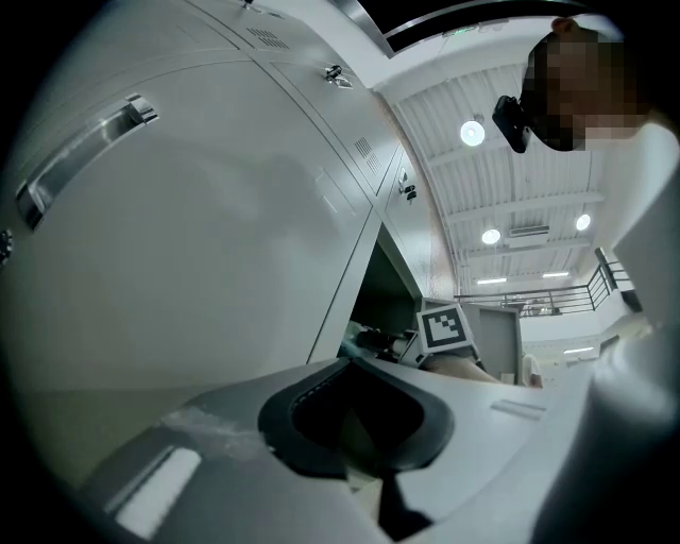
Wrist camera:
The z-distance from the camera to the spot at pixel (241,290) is 3.5 in.
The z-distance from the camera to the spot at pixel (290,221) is 4.8 in.
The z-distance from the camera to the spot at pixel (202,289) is 2.8 in.
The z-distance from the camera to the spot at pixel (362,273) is 7.4 in.
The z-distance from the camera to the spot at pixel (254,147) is 3.9 in.
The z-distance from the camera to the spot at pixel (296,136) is 5.2 in.
